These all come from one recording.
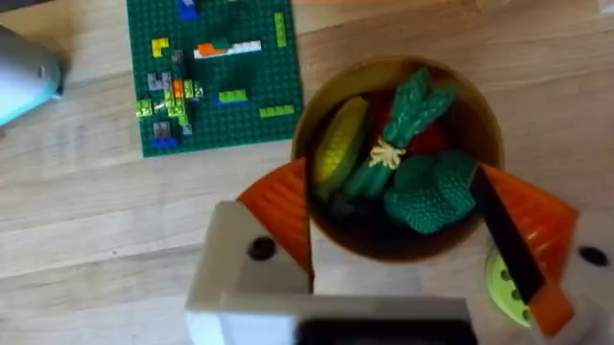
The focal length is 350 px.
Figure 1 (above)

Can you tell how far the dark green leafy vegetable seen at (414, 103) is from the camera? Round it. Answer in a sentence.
The camera sees the dark green leafy vegetable seen at (414, 103) at a depth of 24 centimeters.
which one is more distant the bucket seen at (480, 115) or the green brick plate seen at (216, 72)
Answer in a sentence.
In terms of distance to the camera, between the bucket seen at (480, 115) and the green brick plate seen at (216, 72) the larger belongs to the green brick plate.
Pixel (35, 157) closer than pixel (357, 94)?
No.
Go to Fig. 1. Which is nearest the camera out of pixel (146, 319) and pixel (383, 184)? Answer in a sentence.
When pixel (146, 319) and pixel (383, 184) are compared by distance to the camera, the closer is pixel (383, 184).
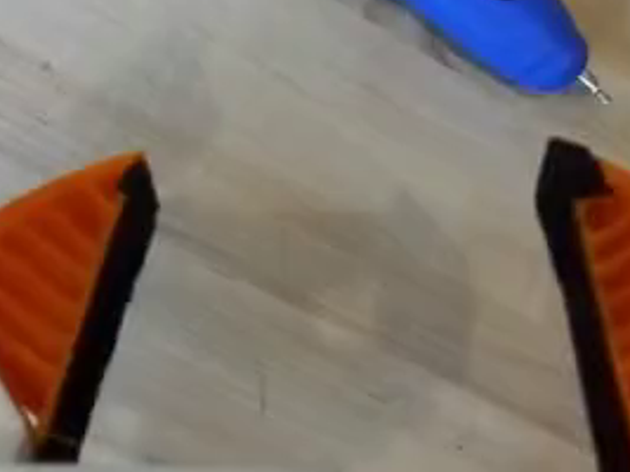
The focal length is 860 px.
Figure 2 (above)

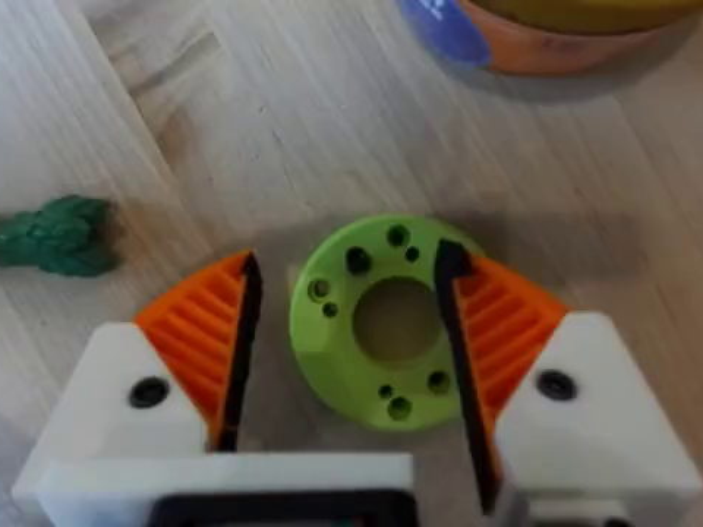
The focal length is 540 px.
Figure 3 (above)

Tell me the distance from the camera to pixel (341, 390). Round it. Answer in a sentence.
In camera coordinates, pixel (341, 390) has a depth of 22 centimeters.
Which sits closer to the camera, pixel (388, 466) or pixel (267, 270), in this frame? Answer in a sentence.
In the depth comparison of pixel (388, 466) and pixel (267, 270), the closer one is pixel (388, 466).
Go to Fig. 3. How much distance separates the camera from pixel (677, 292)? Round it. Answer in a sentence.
The picture puts pixel (677, 292) at a depth of 24 centimeters.
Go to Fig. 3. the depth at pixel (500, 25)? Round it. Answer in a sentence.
Pixel (500, 25) appears at a camera distance of 17 centimeters.
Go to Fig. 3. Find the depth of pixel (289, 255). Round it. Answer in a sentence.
The depth at pixel (289, 255) is 24 centimeters.
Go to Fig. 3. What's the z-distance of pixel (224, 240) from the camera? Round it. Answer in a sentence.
Looking through the camera, pixel (224, 240) is about 24 centimeters away.
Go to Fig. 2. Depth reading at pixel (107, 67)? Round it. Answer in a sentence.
Looking through the camera, pixel (107, 67) is about 39 centimeters away.
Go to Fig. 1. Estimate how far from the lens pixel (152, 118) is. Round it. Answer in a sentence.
In camera coordinates, pixel (152, 118) has a depth of 36 centimeters.
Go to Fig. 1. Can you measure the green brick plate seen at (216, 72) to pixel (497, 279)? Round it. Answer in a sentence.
Between the green brick plate seen at (216, 72) and pixel (497, 279), the distance is 32 centimeters.
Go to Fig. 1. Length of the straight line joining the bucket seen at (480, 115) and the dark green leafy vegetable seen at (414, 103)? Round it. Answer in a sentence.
The segment joining the bucket seen at (480, 115) and the dark green leafy vegetable seen at (414, 103) has a length of 5 centimeters.
